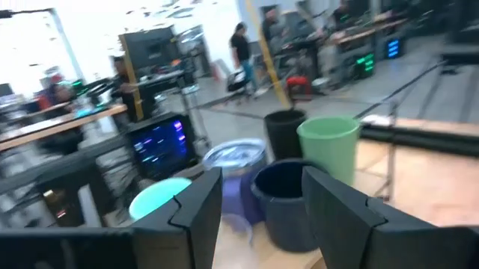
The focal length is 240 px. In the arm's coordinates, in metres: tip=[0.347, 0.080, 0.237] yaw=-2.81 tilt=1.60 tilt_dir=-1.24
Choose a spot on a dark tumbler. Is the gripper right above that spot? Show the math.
Dark tumbler: at (285, 142)
Going straight down, the gripper lands: below the picture
Gap right in the picture ≈ 0.046 m
Gap up in the picture ≈ 0.278 m
Picture right, in the arm's axes = (cos(yaw), sin(yaw)) = (cos(-2.81), sin(-2.81)) = (-0.946, -0.326)
Picture up, in the arm's axes = (-sin(yaw), cos(yaw)) = (0.326, -0.946)
Move = gap right × picture right + gap up × picture up = 0.046 × (-0.946, -0.326) + 0.278 × (0.326, -0.946) = (0.047, -0.278) m
New position = tip + move = (0.347, 0.080) + (0.047, -0.278) = (0.394, -0.198) m
Distance to move = √(0.047² + (-0.278)²) = 0.282 m
Lined up (within 0.02 m)? 0.282 ≥ 0.02, so no
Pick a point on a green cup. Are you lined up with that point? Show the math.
Green cup: at (328, 143)
Going straight down, the gripper lands: below the picture
Gap right in the picture ≈ 0.094 m
Gap up in the picture ≈ 0.209 m
Picture right, in the arm's axes = (cos(yaw), sin(yaw)) = (cos(-2.81), sin(-2.81)) = (-0.946, -0.326)
Picture up, in the arm's axes = (-sin(yaw), cos(yaw)) = (0.326, -0.946)
Move = gap right × picture right + gap up × picture up = 0.094 × (-0.946, -0.326) + 0.209 × (0.326, -0.946) = (-0.021, -0.228) m
New position = tip + move = (0.347, 0.080) + (-0.021, -0.228) = (0.326, -0.148) m
Distance to move = √((-0.021)² + (-0.228)²) = 0.229 m
Lined up (within 0.02 m)? 0.229 ≥ 0.02, so no
